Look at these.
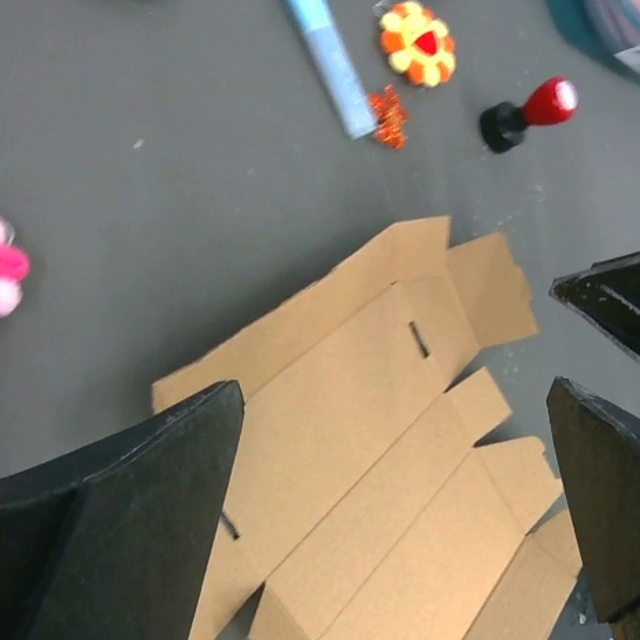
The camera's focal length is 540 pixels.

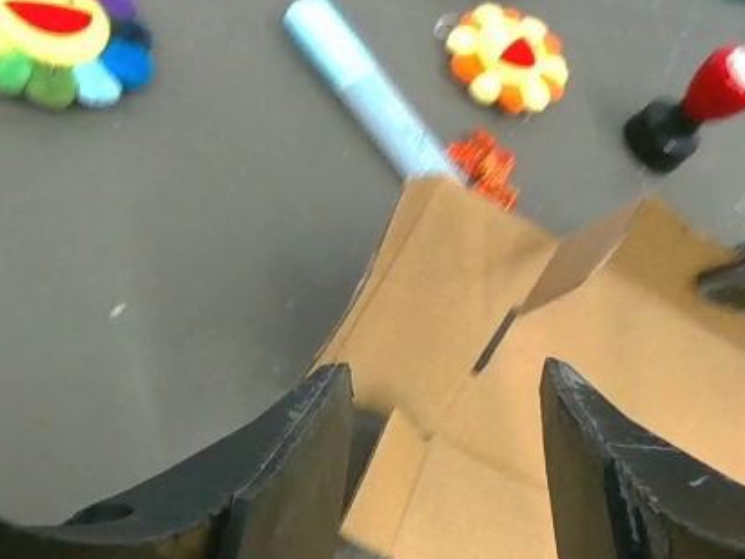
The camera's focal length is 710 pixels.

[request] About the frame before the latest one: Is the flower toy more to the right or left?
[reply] Right.
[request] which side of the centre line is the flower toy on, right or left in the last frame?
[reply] Left.
